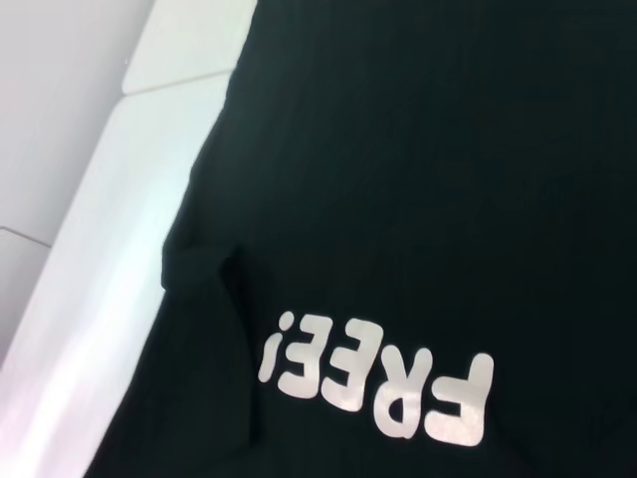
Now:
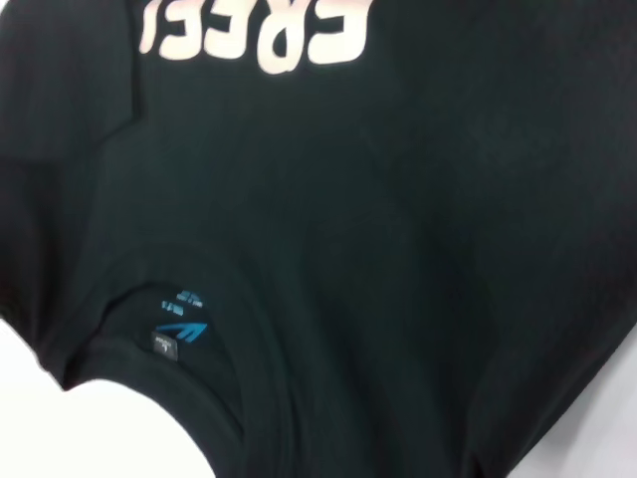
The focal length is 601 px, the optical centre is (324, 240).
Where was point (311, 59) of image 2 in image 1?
[427, 433]
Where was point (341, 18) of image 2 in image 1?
[458, 405]
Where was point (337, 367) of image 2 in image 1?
out of view
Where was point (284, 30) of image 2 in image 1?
[400, 399]
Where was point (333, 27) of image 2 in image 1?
[450, 410]
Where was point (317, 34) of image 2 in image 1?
[433, 411]
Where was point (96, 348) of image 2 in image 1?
out of view
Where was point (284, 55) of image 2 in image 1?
[400, 421]
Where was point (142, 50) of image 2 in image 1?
[261, 379]
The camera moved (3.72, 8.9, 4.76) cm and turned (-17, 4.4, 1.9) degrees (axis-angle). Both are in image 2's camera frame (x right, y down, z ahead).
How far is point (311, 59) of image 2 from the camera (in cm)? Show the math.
Same point in image 1: (427, 433)
Lens distortion: small
Without the rotation = (427, 433) rotated by (17, -4.4, -1.9) degrees = (379, 245)
Parallax in y = 245 − 59 = 186 px
Pixels from centre = 245 − 240 = 5 px
Depth = (focal length × move down − pixels from centre × move ahead) / parallax = (601 × 8.9 − 5 × 4.76) / 186 = (5348.9 − 23.8) / 186 = 5325.1 / 186 = 28.6 cm
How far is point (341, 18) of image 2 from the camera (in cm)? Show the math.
Same point in image 1: (458, 405)
Lens distortion: small
Without the rotation = (458, 405) rotated by (17, -4.4, -1.9) degrees = (408, 218)
Parallax in y = 218 − 18 = 200 px
Pixels from centre = 218 − 240 = -22 px
Depth = (focal length × move down − pixels from centre × move ahead) / parallax = (601 × 8.9 − (-22) × 4.76) / 200 = (5348.9 − (-104.72)) / 200 = 5453.62 / 200 = 27.3 cm
